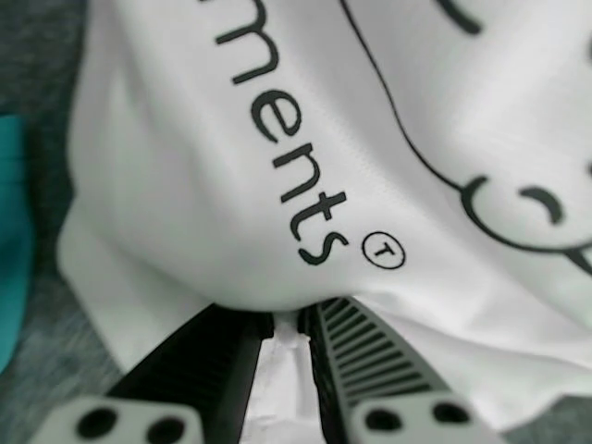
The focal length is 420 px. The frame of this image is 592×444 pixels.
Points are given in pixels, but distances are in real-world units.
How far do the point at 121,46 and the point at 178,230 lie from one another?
5.6cm

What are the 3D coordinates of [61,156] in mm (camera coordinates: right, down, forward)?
(-61, -16, 114)

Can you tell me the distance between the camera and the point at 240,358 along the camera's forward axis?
0.120 meters

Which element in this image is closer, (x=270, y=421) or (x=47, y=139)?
(x=47, y=139)

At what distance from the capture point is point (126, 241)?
0.139 metres

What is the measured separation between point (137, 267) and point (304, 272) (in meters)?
0.056

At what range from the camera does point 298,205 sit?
0.132m

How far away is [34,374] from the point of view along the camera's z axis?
5.03 inches

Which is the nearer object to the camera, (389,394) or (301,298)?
(389,394)

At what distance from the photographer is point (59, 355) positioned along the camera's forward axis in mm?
127

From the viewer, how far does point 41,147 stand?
11.3 cm

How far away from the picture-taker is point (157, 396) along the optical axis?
3.88 inches

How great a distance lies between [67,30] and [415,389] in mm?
122

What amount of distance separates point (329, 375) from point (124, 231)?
79 millimetres

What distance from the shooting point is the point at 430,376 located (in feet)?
0.338

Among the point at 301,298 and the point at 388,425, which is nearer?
the point at 388,425

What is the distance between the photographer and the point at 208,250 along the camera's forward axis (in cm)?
13.5

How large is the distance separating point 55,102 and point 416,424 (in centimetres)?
11.5

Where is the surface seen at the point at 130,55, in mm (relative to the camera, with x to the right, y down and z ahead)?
(-45, -46, 121)

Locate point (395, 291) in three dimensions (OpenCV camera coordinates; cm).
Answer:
(3.6, 2.5, 14.2)

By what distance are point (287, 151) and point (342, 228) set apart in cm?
3.0
